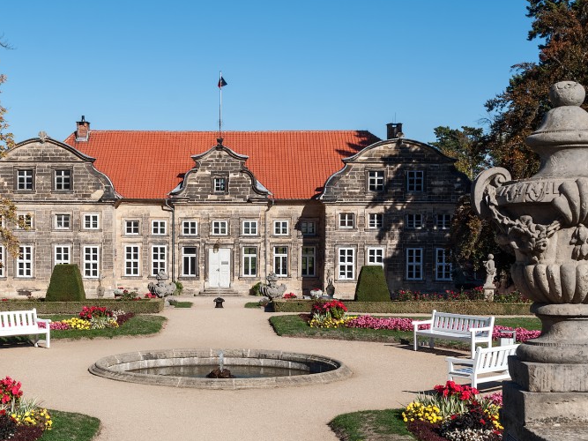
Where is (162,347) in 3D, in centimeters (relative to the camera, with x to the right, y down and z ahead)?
(-273, 264, 1534)

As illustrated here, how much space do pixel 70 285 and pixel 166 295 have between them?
16.3 feet

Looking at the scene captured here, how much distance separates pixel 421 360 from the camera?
14202 millimetres

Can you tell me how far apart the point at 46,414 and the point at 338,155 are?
32.7m

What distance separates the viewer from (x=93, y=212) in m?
34.9

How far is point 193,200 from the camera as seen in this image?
35.9m

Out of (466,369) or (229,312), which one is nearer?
(466,369)

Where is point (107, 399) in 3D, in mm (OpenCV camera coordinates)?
(-2518, 2421, 9907)

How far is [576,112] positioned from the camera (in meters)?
6.31

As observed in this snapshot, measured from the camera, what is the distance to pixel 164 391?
10.6m

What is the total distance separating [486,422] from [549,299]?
2.05m

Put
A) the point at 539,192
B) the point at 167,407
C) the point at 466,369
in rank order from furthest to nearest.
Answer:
the point at 466,369 → the point at 167,407 → the point at 539,192

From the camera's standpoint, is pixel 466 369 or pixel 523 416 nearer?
pixel 523 416

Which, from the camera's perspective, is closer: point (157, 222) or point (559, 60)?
point (559, 60)

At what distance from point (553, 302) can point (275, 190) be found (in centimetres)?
3114

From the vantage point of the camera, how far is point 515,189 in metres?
6.09

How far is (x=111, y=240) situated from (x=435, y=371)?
2483 cm

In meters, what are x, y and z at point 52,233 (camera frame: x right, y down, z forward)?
(-11.50, 0.60, 34.71)

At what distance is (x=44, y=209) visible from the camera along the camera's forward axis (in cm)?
3466

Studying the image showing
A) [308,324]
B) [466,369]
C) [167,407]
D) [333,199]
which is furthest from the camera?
[333,199]

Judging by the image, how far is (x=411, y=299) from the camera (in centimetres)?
2484

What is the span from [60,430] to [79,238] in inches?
1113

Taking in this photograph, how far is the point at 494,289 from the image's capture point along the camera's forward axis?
26.8 meters
